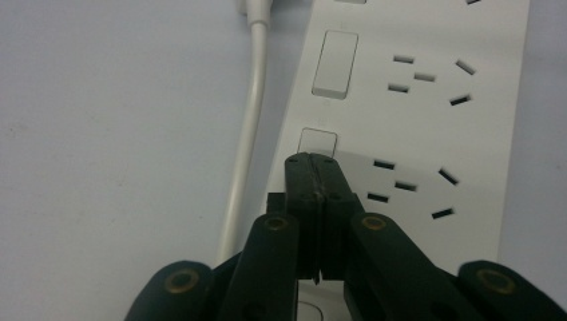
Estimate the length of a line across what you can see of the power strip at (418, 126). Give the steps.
Real size ≈ 8.3 cm
Opposite edges: (288, 111), (509, 138)
Size in pixels = √((509 - 288)² + (138 - 111)²) = 223 px
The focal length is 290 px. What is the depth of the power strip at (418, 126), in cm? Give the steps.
Distance from the camera = focal length · real size / size in pixels = 290 · 8.3 / 223 = 10.8 cm
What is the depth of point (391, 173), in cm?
10.9
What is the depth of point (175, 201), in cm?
14.6
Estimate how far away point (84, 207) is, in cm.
15.2
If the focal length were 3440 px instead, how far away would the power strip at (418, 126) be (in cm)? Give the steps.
Distance from the camera = focal length · real size / size in pixels = 3440 · 8.3 / 223 = 128.0 cm
